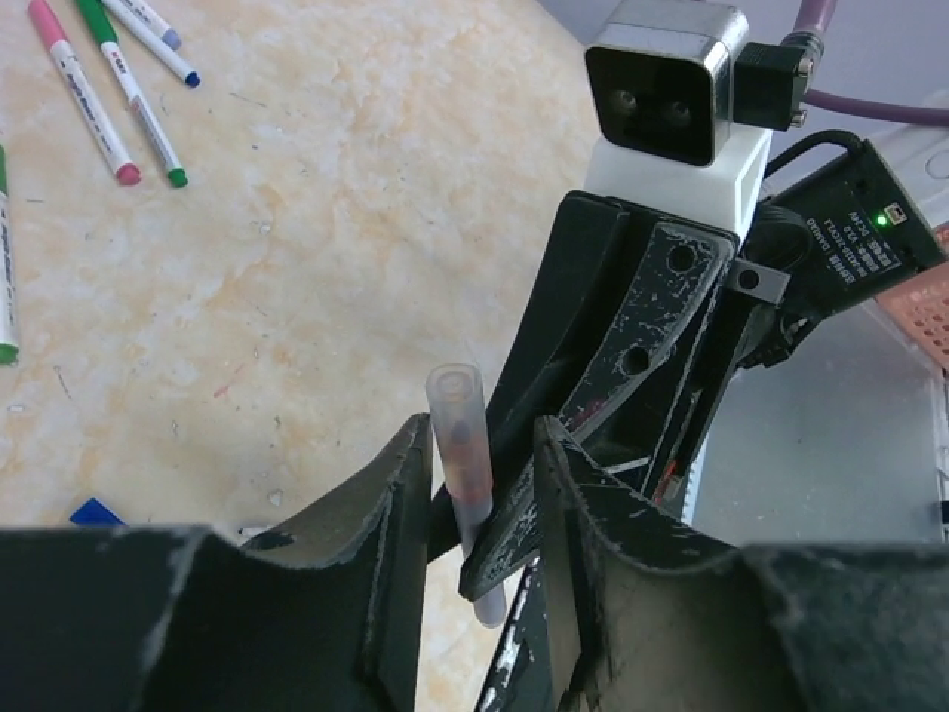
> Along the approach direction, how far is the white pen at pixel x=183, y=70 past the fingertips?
300 millimetres
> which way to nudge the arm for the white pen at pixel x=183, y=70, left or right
left
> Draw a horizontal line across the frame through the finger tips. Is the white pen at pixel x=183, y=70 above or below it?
above
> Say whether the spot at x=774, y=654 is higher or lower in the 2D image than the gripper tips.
lower
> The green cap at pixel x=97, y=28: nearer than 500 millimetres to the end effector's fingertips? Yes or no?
yes
